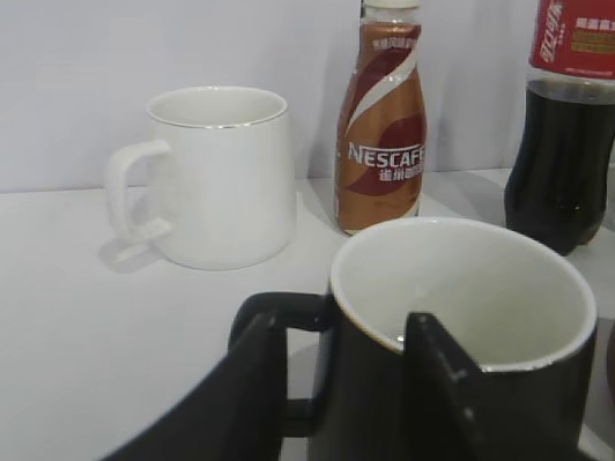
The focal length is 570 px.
**Question:** Give me the range from the camera to the surface at (x=345, y=340). In inches, please.
**Answer:** 6.3

**Question:** So is the surface at (x=187, y=264) further from the camera than 30 inches, would you say?
**Answer:** no

**Question:** Is it the case that the surface at (x=86, y=72) is closer to the camera than the cup @ (x=471, y=284)?
**Answer:** no

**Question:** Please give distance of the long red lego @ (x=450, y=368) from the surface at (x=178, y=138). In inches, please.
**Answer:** no long red lego in view

